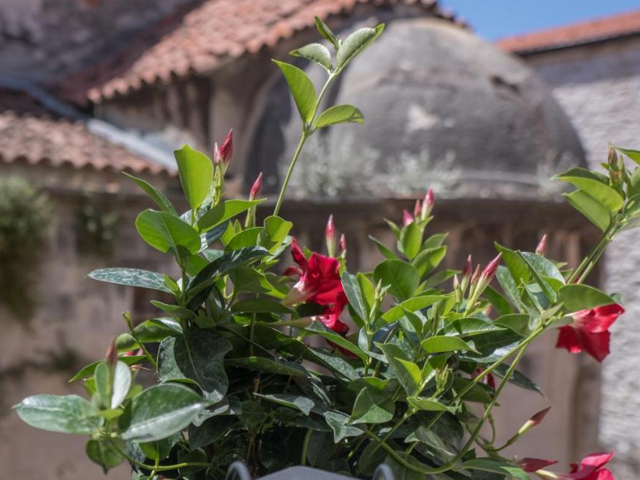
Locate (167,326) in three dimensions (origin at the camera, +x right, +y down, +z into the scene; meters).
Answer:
(-0.20, 0.12, 0.92)

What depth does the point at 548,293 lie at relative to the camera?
0.88 meters

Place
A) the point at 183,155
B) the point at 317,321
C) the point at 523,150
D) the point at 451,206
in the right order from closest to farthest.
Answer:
the point at 183,155, the point at 317,321, the point at 451,206, the point at 523,150

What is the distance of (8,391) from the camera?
4.32 metres

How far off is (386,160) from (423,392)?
3.72m

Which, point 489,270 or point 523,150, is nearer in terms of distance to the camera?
point 489,270

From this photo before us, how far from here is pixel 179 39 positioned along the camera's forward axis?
20.8ft

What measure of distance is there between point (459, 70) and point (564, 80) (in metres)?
10.6

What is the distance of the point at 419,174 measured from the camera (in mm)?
4349

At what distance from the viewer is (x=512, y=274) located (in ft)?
3.07

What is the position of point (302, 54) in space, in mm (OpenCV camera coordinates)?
(-25, -261, 998)

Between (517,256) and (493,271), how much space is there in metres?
0.13

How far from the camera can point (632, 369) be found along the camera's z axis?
14.2 meters

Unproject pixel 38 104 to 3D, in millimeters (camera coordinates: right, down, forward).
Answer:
(-2458, -1187, 6017)

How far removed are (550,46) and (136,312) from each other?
12182 mm

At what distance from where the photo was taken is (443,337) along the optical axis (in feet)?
2.86

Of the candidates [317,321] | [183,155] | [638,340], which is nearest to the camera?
[183,155]

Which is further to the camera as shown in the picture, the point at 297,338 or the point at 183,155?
the point at 297,338

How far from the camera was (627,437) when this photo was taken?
552 inches

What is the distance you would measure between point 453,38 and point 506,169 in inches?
47.7

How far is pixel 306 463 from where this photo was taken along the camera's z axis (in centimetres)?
92

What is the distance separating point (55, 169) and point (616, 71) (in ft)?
41.1

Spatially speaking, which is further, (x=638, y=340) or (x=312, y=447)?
(x=638, y=340)
